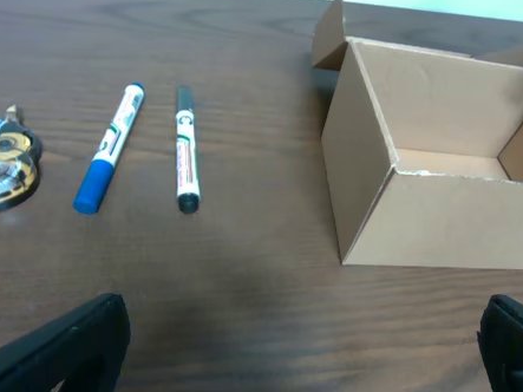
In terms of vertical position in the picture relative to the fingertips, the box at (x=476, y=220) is further up.
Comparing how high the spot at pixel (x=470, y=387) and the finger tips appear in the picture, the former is lower.
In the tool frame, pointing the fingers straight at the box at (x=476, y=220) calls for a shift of 0.11 metres right and 0.06 metres down.
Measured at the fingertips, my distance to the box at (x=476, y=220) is 0.19 metres.
